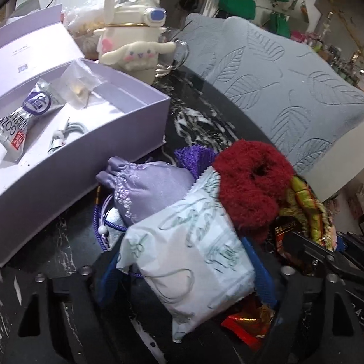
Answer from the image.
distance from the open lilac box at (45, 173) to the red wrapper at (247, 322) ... 16.7 centimeters
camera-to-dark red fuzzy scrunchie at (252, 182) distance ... 12.2 centimeters
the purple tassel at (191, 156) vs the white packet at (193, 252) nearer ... the white packet
